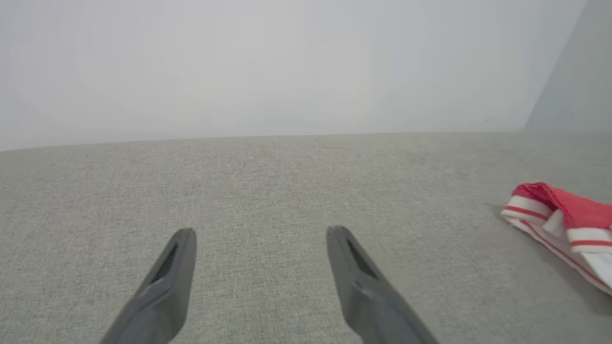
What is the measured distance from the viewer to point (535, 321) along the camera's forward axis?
21.5 centimetres

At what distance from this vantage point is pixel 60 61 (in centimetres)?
44.5

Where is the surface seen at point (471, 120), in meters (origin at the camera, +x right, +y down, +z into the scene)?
(0.340, -0.106, 0.735)

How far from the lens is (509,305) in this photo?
8.72 inches

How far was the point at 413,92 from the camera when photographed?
65.6cm

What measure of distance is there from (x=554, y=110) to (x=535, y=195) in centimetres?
63.9

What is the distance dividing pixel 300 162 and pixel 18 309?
10.45 inches

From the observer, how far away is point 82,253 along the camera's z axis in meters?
0.216

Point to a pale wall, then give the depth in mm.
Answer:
[172, 44], 483 mm

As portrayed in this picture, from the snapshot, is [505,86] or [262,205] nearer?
[262,205]

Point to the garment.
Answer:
[571,206]

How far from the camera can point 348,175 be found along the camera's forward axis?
0.336 meters

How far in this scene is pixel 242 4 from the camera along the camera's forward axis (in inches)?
19.15

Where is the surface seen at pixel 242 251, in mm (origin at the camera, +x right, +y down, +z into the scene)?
(-45, 57, 231)

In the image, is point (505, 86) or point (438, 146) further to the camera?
point (505, 86)

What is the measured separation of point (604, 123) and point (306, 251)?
0.954 m

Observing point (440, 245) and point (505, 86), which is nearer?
point (440, 245)

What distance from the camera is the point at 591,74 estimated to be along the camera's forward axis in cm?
76.4

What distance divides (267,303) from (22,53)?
20.01 inches
